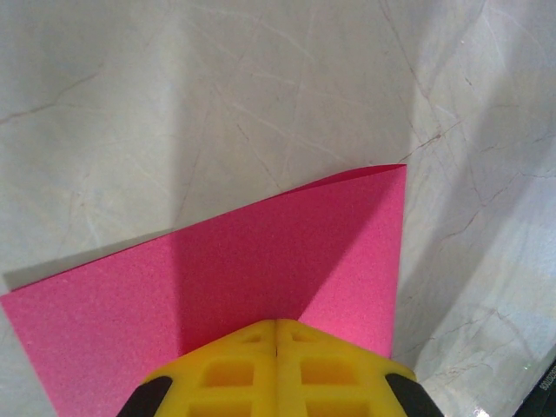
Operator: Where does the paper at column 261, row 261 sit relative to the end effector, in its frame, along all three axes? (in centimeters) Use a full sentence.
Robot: To touch the paper at column 261, row 261, the robot must shift its gripper 0.4 centimetres to the left, 2.5 centimetres up and 0.1 centimetres forward.
